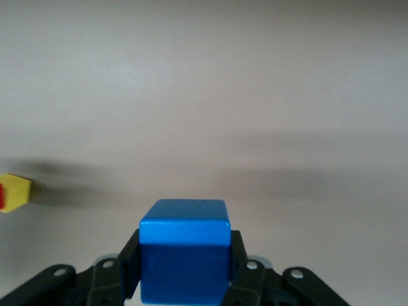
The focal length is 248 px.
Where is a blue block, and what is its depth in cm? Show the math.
Position in the image: (185, 254)
Edges: (140, 252), (230, 252)
Span in the image = 230 − 140 = 90 px
Actual span ≈ 5.0 cm
Distance = focal length × actual span ÷ span in the image = 248 × 5.0 ÷ 90 = 13.8 cm
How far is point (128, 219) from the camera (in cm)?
48.8
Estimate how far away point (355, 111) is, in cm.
42.2
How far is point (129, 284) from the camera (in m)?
0.121
